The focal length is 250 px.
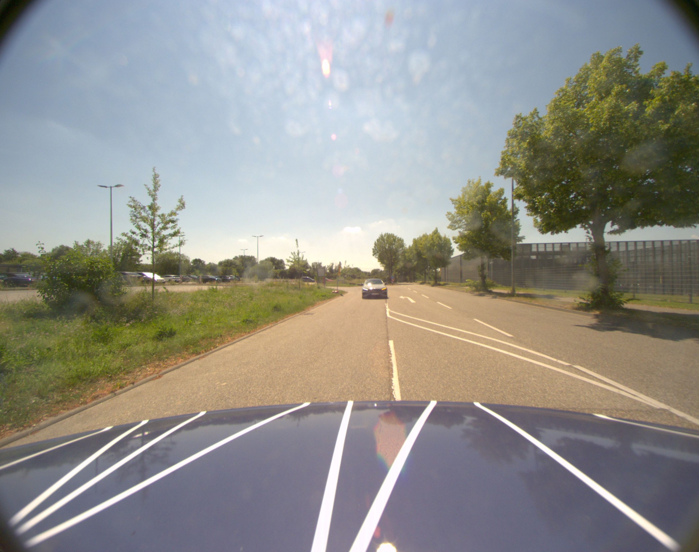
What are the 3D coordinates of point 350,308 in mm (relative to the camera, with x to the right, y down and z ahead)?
(-10, 1626, 13419)

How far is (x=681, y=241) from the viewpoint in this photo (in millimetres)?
40178

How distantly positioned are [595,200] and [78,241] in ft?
250

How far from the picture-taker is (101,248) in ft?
169

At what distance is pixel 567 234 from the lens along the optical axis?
36.8 ft

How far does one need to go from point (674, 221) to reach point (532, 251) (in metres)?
42.9

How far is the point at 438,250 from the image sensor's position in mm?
34786

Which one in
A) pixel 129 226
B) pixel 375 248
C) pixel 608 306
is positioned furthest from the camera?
pixel 375 248

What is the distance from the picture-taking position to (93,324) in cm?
640

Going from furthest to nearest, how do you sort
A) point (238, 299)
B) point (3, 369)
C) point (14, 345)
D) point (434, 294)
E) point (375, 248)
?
point (375, 248)
point (434, 294)
point (238, 299)
point (14, 345)
point (3, 369)

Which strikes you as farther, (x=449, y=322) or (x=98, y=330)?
(x=449, y=322)

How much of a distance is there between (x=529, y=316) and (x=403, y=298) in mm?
9633

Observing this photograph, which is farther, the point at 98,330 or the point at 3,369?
the point at 98,330

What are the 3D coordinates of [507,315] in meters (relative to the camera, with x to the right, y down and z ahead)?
(6.32, 1.50, 9.92)

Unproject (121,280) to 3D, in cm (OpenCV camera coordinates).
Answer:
(-698, 6, 745)

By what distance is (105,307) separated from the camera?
273 inches

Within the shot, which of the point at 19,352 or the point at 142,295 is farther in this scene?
the point at 142,295

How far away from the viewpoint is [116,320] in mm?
6862

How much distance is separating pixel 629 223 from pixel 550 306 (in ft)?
13.6

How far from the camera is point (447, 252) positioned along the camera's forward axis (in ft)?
118

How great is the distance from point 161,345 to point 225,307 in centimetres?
493

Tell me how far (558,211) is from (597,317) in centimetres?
421

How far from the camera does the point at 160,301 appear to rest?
29.5ft
